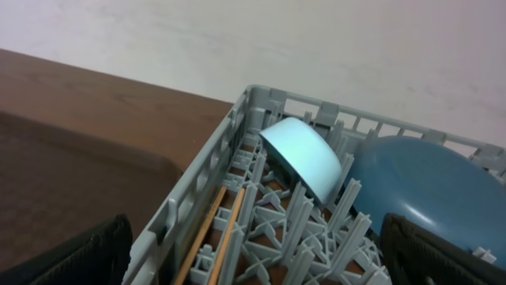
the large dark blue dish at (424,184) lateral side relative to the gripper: Right.
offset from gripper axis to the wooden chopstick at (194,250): Left by 55mm; down by 128mm.
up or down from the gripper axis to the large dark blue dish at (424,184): Down.
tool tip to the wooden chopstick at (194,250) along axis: 110mm.
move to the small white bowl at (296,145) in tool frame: Right by 48mm; down by 49mm; forward by 181mm.
